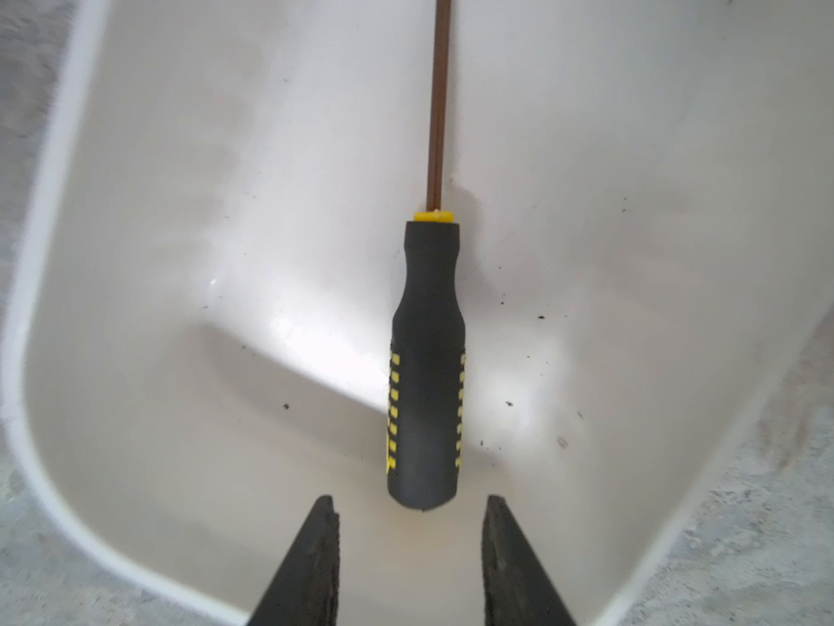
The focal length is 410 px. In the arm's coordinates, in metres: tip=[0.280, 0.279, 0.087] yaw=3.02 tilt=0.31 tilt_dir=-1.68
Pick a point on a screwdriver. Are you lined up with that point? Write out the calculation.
Screwdriver: pixel (428, 358)
Where the gripper would land: (429, 416)
Gap right in the image ≈ -0.001 m
Gap up in the image ≈ 0.018 m
Image right, in the arm's axes = (cos(yaw), sin(yaw)) = (cos(3.02), sin(3.02)) = (-0.993, 0.121)
Image up, in the arm's axes = (-sin(yaw), cos(yaw)) = (-0.121, -0.993)
Move = gap right × image right + gap up × image up = -0.001 × (-0.993, 0.121) + 0.018 × (-0.121, -0.993) = (-0.001, -0.018) m
New position = tip + move = (0.280, 0.279) + (-0.001, -0.018) = (0.279, 0.261) m
Length of the move = √((-0.001)² + (-0.018)²) = 0.018 m
Lined up (within 0.02 m)? 0.018 < 0.02, so yes
